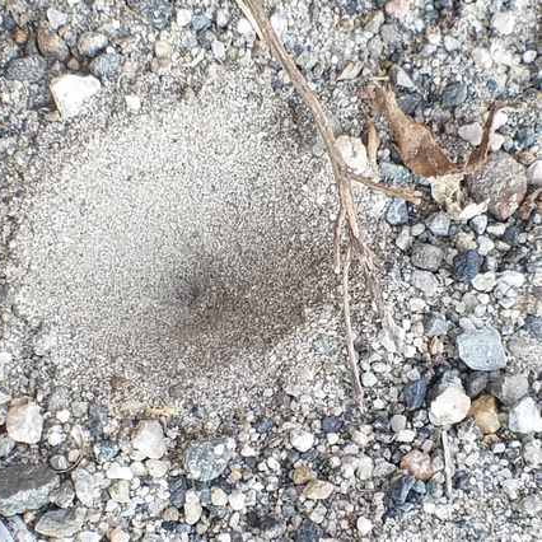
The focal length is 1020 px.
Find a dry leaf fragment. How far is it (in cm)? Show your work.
Pixel: (411, 136)
Edges: (369, 87), (443, 176)
Size in the image = sqrt((443 - 369)^2 + (176 - 87)^2) = 116 px
True size: about 1.5 cm
Distance = focal length * true size / size in the image = 1020 * 1.5 / 116 = 13.2 cm
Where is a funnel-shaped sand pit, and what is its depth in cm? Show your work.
Pixel: (180, 248)
Edges: (27, 340), (325, 162)
Size in the image = sqrt((325 - 27)^2 + (340 - 162)^2) = 347 px
True size: about 4.6 cm
Distance = focal length * true size / size in the image = 1020 * 4.6 / 347 = 13.5 cm
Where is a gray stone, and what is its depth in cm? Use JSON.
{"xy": [23, 487], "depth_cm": 12.6}
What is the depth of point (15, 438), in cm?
12.9
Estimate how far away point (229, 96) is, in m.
0.136
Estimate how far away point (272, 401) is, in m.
0.132
